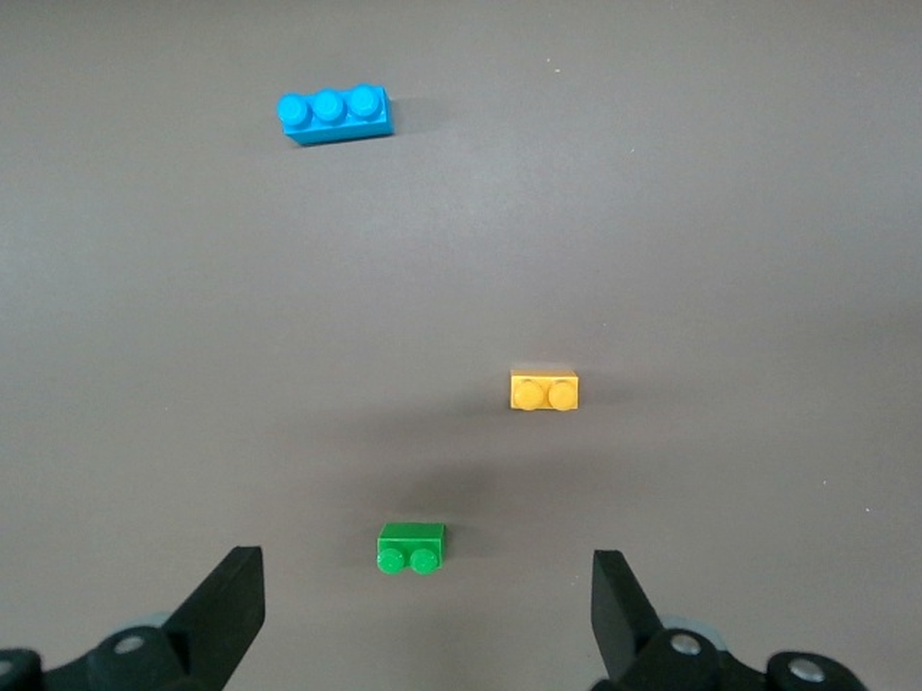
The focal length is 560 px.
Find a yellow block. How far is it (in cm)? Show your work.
Position in the image: (546, 392)
Opposite edges: (510, 390), (578, 390)
Size in the image = 578 - 510 = 68 px
True size ≈ 6.2 cm
Depth = focal length × true size / size in the image = 560 × 6.2 / 68 = 51.1 cm
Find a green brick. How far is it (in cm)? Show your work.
Position in the image: (411, 549)
Opposite edges: (378, 548), (444, 548)
Size in the image = 444 - 378 = 66 px
True size ≈ 6.5 cm
Depth = focal length × true size / size in the image = 560 × 6.5 / 66 = 55.2 cm
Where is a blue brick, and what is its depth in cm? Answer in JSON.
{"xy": [334, 114], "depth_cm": 48.1}
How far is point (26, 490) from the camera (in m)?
0.59
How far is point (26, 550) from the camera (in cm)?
60.3
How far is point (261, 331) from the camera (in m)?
0.56
